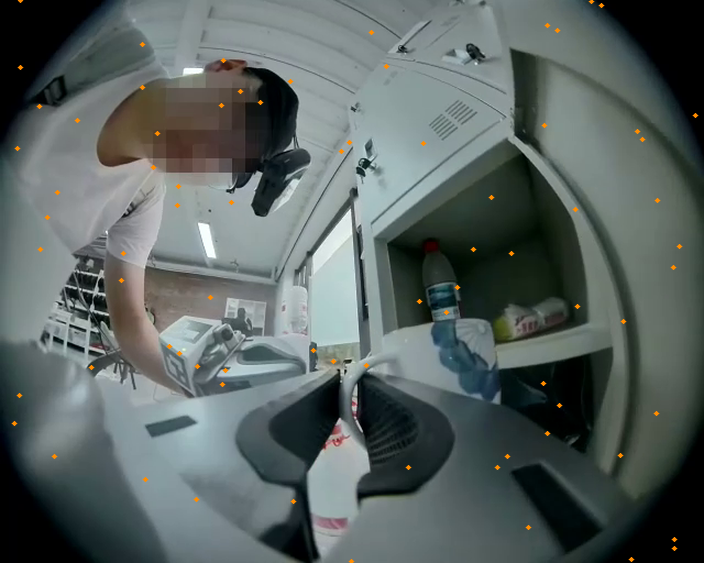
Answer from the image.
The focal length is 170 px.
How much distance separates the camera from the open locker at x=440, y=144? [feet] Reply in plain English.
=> Its depth is about 0.6 feet.
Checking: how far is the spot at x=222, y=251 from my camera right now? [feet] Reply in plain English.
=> About 10.7 feet from the camera.
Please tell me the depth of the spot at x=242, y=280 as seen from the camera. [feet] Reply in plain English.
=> 12.8 feet.
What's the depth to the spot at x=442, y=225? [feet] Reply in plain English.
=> 0.9 feet.
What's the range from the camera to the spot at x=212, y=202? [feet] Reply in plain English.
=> About 6.8 feet.
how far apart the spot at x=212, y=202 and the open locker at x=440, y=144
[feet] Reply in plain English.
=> About 10.6 feet apart.
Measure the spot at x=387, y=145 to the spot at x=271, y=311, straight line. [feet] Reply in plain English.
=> 14.5 feet
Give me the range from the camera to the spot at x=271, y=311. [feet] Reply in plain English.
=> The depth is 13.2 feet.
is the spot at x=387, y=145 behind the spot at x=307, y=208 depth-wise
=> No
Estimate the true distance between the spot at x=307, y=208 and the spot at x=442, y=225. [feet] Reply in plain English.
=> I'd say 8.0 feet.
